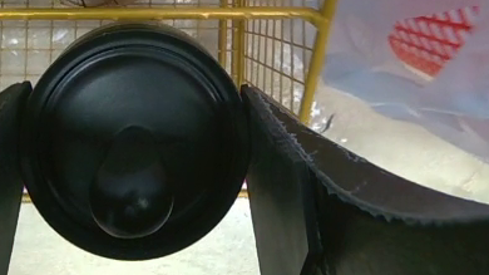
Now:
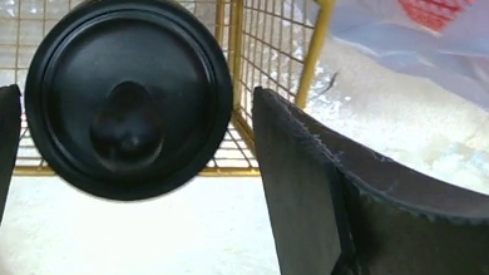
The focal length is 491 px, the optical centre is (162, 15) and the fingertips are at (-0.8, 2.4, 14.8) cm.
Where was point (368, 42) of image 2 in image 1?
[360, 90]
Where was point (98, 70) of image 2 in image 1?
[102, 112]
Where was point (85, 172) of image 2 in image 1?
[84, 226]
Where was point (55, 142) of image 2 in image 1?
[53, 193]
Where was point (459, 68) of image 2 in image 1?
[445, 120]
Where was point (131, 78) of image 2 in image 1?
[137, 122]
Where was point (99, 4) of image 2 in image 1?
[104, 39]
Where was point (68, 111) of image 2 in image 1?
[68, 159]
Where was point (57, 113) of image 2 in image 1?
[56, 162]
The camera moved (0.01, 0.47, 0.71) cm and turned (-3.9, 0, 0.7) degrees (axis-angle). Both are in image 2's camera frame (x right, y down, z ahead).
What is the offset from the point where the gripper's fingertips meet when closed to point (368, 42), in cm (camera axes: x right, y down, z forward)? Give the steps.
In image 1: (360, 90)
Lens distortion: small
Without the rotation = (360, 90) rotated by (3.9, 0, -0.7) degrees = (359, 54)
Shift in y = 54 - 42 = 12 px
Pixels from centre = 54 - 15 = 39 px
Depth = (focal length * move down - pixels from centre * move ahead) / shift = (491 * 0.47 - 39 * 0.71) / 12 = (230.77 - 27.69) / 12 = 203.08 / 12 = 16.9 cm
Right of the camera = (x - centre x) * depth / focal length = (368 - 162) * 16.9 / 491 = 7.1 cm
Down from the camera = (y - centre y) * depth / focal length = (42 - 15) * 16.9 / 491 = 0.9 cm
From the fingertips = (right, down, depth) - fingertips = (7.1, 0.9, 16.9) - (-0.8, 2.4, 14.8) = (7.9, -1.5, 2.1) cm
Between the fingers? no
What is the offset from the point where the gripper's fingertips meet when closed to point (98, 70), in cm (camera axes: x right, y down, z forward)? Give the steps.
In image 1: (102, 112)
Lens distortion: small
Without the rotation = (102, 112) rotated by (3.9, 0, -0.7) degrees = (104, 78)
Shift in y = 78 - 70 = 8 px, too small to triangulate
Depth ~ 14.6 cm
Right of the camera = (x - centre x) * depth / focal length = (98 - 162) * 14.6 / 491 = -1.9 cm
Down from the camera = (y - centre y) * depth / focal length = (70 - 15) * 14.6 / 491 = 1.6 cm
From the fingertips = (right, down, depth) - fingertips = (-1.9, 1.6, 14.6) - (-0.8, 2.4, 14.8) = (-1.1, -0.8, -0.2) cm
Between the fingers? yes
